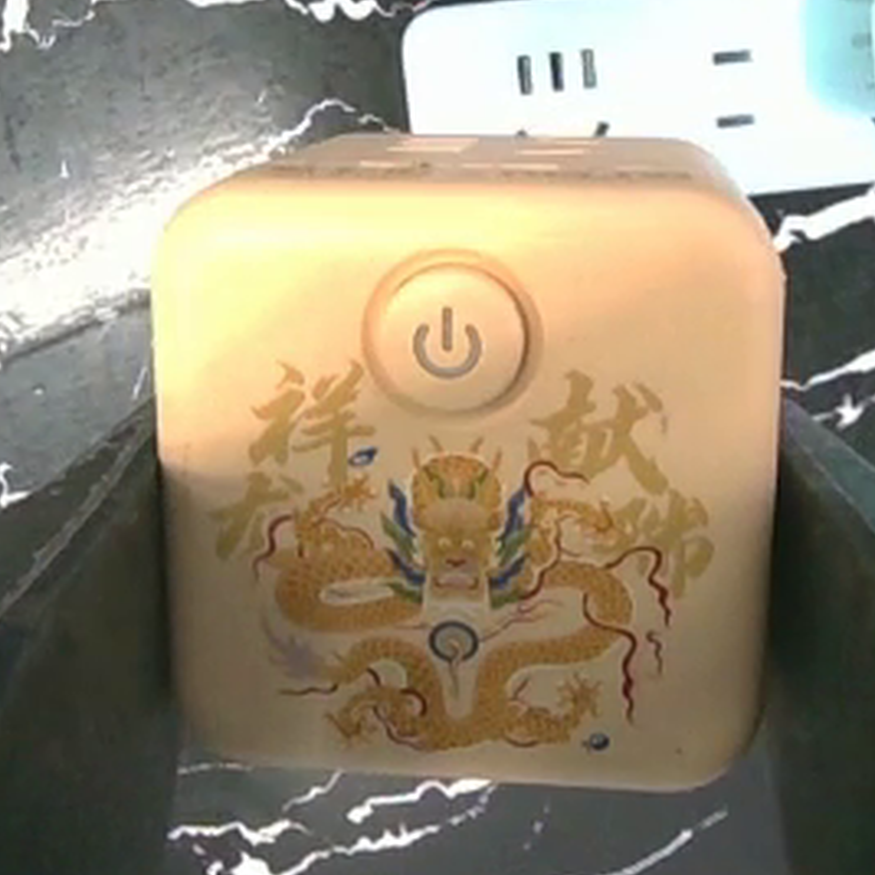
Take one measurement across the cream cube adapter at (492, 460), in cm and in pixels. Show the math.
Physical size ~ 5.5 cm
Edge pixels: (157, 452), (773, 468)
Apparent size = sqrt((773 - 157)**2 + (468 - 452)**2) = 616 px
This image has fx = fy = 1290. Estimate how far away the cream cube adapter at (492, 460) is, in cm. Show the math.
Distance = focal length * physical size / apparent size = 1290 * 5.5 / 616 = 11.5 cm
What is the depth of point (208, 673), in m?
0.118
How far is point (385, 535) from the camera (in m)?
0.113
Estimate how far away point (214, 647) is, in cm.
11.7
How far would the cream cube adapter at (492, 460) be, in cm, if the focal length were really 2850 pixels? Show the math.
Distance = focal length * physical size / apparent size = 2850 * 5.5 / 616 = 25.4 cm
